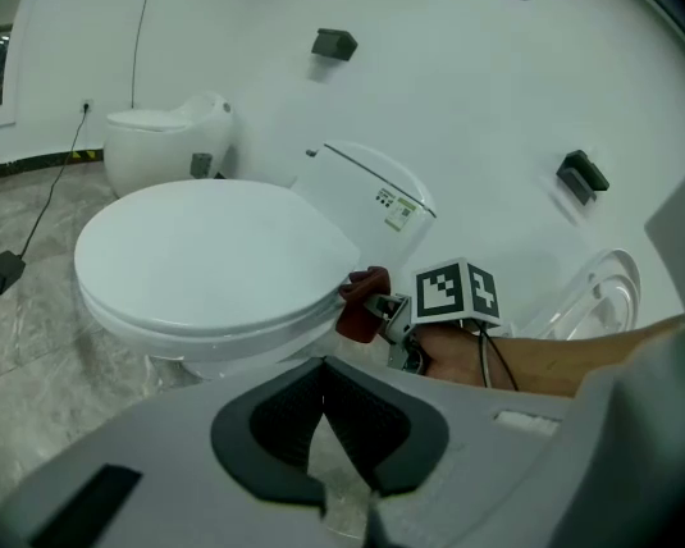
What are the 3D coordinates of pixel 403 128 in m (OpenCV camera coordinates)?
(0.256, -0.569, 0.637)

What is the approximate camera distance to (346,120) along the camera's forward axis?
71.1 cm

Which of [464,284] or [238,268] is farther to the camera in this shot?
[238,268]

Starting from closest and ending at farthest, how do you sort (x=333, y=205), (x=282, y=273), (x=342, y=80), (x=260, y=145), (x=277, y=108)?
(x=282, y=273) < (x=333, y=205) < (x=342, y=80) < (x=277, y=108) < (x=260, y=145)

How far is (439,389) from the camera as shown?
76mm

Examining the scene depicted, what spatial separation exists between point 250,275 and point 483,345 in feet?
0.895

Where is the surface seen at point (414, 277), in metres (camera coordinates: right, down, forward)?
(0.086, 0.004, 0.228)

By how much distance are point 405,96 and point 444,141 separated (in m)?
0.245

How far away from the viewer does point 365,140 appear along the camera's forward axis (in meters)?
0.713

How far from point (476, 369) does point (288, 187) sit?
3.462 ft

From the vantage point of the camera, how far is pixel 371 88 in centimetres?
61.4

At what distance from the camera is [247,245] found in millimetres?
259

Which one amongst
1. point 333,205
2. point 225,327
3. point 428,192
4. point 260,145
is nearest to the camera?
point 225,327

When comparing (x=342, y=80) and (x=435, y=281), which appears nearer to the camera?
(x=435, y=281)

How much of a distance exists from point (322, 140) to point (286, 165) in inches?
9.78

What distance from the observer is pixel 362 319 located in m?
0.347

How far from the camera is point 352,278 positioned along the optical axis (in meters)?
0.335

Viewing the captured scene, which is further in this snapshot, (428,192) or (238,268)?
(428,192)

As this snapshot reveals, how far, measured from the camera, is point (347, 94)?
2.163 feet

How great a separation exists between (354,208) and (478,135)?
0.572 metres

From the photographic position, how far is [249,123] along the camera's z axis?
35.65 inches

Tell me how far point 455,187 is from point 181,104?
158.5 cm

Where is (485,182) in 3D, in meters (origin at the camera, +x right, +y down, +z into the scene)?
(0.534, -0.323, 0.586)
